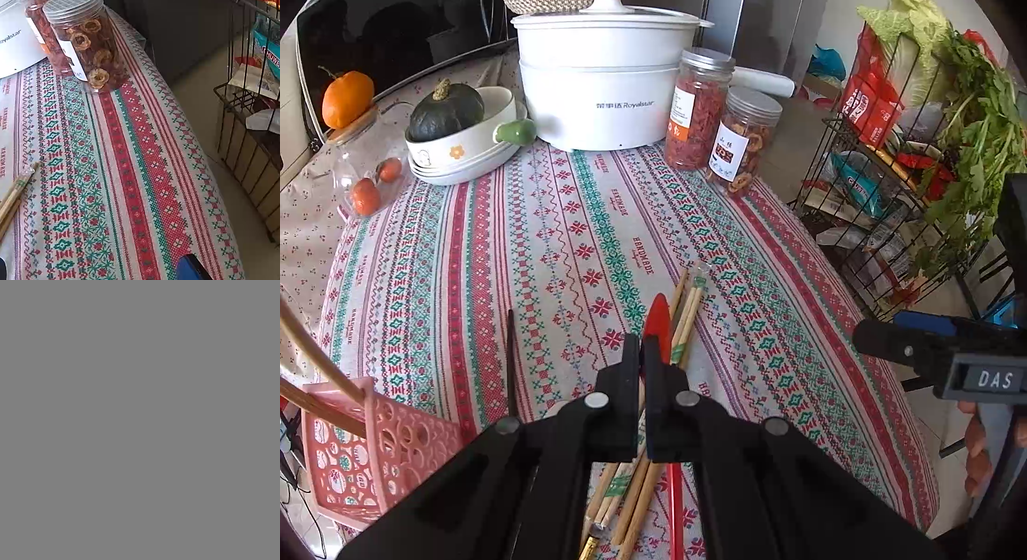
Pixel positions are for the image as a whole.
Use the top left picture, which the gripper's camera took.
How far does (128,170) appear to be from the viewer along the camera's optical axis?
0.218 meters

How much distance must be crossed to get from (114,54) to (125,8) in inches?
12.48

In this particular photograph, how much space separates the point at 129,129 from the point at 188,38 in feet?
1.570

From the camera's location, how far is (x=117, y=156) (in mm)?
228

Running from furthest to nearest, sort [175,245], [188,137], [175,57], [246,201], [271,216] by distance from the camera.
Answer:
[175,57] > [246,201] > [271,216] > [188,137] > [175,245]

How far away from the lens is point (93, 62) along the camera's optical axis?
0.246m

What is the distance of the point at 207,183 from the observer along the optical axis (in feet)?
0.669

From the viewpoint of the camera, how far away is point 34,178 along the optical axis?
0.750ft

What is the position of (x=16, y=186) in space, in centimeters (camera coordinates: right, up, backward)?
(-12.3, -4.4, -21.9)

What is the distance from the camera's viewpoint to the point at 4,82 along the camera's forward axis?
33.5cm

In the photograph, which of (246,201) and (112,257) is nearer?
(112,257)

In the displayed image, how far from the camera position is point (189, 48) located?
2.103 feet

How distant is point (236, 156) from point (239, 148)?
0.029m

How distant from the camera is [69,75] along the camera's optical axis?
1.033 ft

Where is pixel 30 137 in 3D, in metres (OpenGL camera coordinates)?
(-0.125, 0.006, -0.261)

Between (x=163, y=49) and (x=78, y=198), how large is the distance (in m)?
0.471

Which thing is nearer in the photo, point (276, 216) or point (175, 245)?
point (175, 245)

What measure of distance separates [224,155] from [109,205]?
1.157 ft

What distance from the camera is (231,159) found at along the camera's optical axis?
1.535 feet

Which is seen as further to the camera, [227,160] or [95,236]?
[227,160]

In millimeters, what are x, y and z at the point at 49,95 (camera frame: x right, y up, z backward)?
(-114, 61, -297)

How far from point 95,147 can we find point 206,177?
0.362ft

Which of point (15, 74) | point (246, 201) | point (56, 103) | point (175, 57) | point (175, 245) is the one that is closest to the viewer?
point (175, 245)
